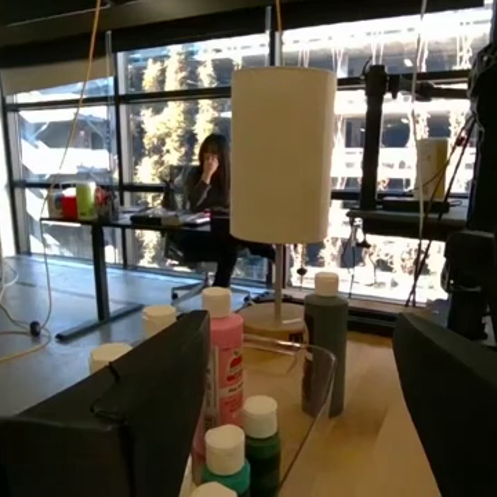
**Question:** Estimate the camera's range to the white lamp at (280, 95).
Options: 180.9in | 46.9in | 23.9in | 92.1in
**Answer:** 23.9in

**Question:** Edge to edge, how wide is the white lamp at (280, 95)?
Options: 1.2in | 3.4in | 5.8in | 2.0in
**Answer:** 5.8in

